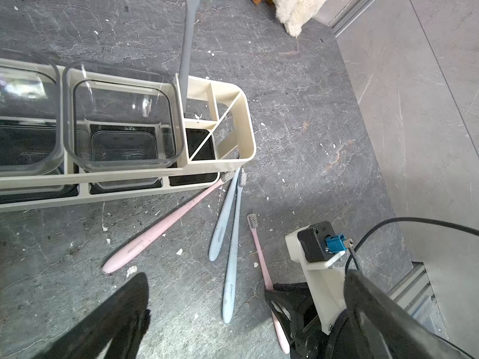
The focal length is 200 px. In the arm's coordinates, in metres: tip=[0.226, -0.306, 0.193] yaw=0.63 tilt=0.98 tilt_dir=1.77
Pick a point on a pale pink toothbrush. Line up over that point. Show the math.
Pale pink toothbrush: pixel (141, 242)
Where the gripper would land: (167, 269)
Gap right in the picture: about -0.034 m
Gap up in the picture: about 0.027 m
Picture right, in the arm's axes = (cos(yaw), sin(yaw)) = (cos(0.63), sin(0.63)) = (0.808, 0.589)
Picture up, in the arm's axes = (-sin(yaw), cos(yaw)) = (-0.589, 0.808)
Move = gap right * picture right + gap up * picture up = -0.034 * (0.808, 0.589) + 0.027 * (-0.589, 0.808) = (-0.043, 0.002) m
Target = tip + move = (0.226, -0.306) + (-0.043, 0.002) = (0.183, -0.304) m
Distance to move = sqrt((-0.043)^2 + 0.002^2) = 0.043 m
Lined up before the move (within 0.02 m)? 0.043 >= 0.02, so no
